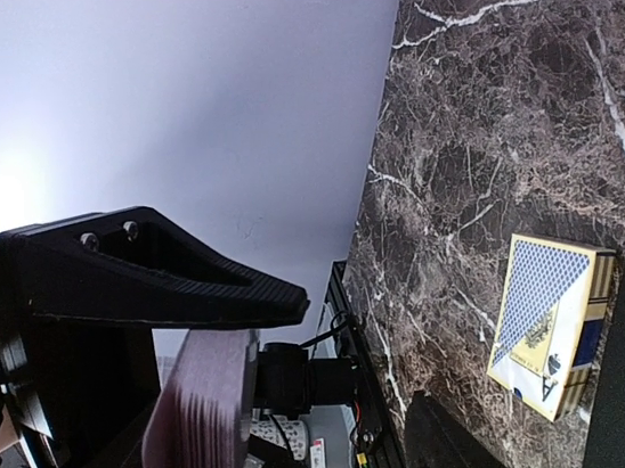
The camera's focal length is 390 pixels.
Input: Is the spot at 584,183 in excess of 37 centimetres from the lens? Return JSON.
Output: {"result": false}
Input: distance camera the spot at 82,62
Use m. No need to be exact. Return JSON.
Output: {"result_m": 0.42}
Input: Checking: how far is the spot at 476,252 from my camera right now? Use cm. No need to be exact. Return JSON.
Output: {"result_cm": 28}
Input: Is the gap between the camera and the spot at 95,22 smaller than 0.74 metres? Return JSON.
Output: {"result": true}
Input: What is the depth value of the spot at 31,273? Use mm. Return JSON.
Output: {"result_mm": 85}
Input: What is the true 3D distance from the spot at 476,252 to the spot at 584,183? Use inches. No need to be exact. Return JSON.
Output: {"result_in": 4}
